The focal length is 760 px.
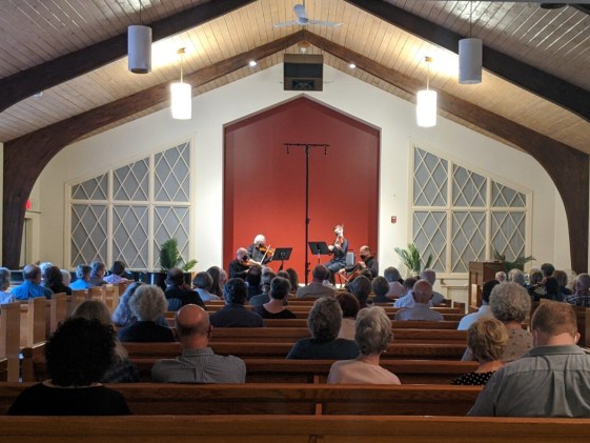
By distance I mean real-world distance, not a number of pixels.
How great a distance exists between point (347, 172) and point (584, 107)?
19.3ft

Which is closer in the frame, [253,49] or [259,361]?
[259,361]

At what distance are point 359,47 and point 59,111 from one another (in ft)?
15.8

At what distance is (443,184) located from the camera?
46.4 ft

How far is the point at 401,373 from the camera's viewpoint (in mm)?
3474

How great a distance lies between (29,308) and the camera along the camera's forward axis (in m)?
5.19

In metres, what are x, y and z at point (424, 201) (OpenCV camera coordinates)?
(2.39, -0.37, 14.13)

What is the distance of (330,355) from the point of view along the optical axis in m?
3.46

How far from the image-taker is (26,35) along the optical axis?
8486 mm

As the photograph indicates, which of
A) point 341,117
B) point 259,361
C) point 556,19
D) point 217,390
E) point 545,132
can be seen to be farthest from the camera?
point 341,117

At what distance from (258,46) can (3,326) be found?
883cm

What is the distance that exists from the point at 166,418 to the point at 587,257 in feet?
38.0

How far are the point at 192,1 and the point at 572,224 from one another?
6.98 m

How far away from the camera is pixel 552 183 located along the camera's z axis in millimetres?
14075

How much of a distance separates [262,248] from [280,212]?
211 cm

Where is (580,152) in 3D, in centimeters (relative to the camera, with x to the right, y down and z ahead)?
(465, -113, 1247)

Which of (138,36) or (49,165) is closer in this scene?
(138,36)

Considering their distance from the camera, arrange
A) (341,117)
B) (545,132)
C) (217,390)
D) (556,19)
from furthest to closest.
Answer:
(341,117) > (545,132) > (556,19) > (217,390)

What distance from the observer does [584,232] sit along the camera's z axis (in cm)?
1228

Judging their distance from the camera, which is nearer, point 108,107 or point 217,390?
point 217,390

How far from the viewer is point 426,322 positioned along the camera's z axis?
209 inches

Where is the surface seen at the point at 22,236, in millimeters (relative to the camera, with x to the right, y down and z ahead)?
(-4623, 250, 12980)

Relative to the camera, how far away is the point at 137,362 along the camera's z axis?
3399 mm
